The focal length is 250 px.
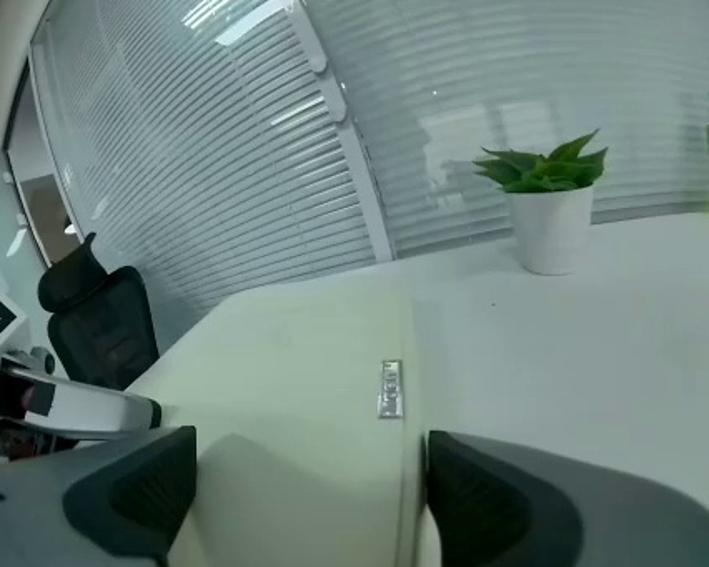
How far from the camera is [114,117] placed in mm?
472

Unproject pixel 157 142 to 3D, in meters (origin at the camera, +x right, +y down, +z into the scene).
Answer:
(-0.490, -0.388, 0.494)

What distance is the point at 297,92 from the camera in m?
0.417

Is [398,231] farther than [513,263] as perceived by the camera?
Yes

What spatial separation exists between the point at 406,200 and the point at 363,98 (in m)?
0.195

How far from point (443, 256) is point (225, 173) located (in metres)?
0.490

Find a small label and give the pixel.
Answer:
(390, 388)

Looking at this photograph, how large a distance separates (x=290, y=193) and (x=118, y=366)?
0.649m

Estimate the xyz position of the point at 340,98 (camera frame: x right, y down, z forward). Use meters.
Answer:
(-0.014, -0.318, 0.389)

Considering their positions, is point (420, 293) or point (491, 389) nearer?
point (491, 389)

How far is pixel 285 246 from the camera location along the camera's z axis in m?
0.554

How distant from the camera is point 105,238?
0.654 meters

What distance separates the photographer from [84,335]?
1.509 ft

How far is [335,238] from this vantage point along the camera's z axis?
524mm

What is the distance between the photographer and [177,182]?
0.532m

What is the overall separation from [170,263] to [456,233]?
761mm

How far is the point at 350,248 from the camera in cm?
52.5

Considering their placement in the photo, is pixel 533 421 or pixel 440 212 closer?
pixel 533 421
